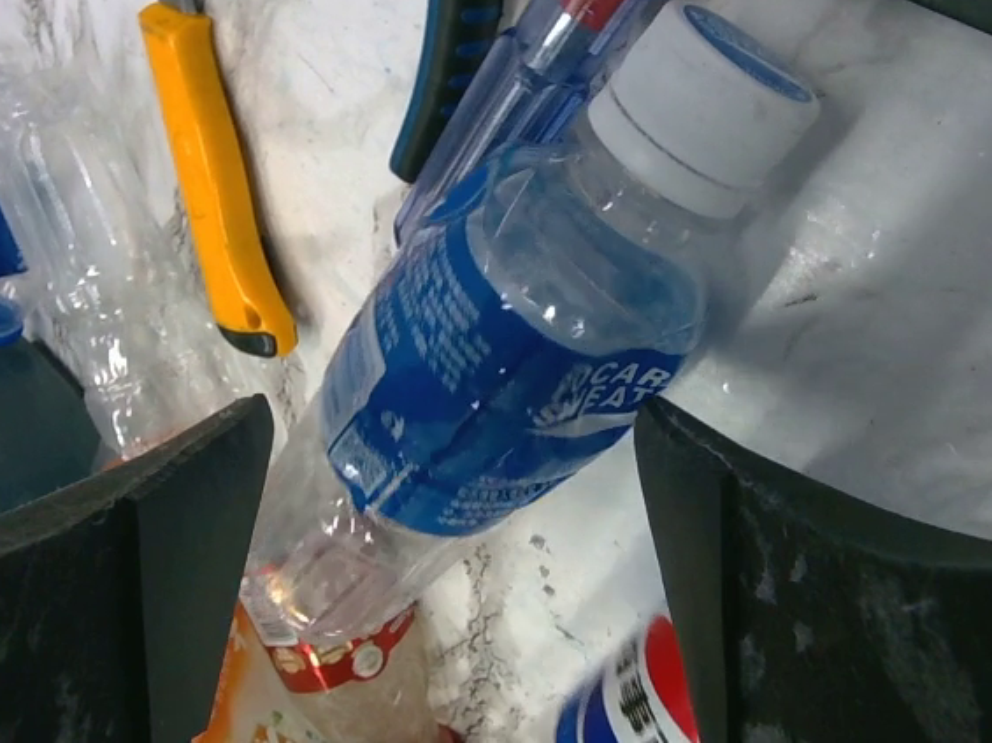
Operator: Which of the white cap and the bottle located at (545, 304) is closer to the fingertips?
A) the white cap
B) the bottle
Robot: B
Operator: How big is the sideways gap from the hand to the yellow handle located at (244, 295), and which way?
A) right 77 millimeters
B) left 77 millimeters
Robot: B
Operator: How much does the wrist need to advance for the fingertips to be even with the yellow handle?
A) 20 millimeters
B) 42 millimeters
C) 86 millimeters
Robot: C
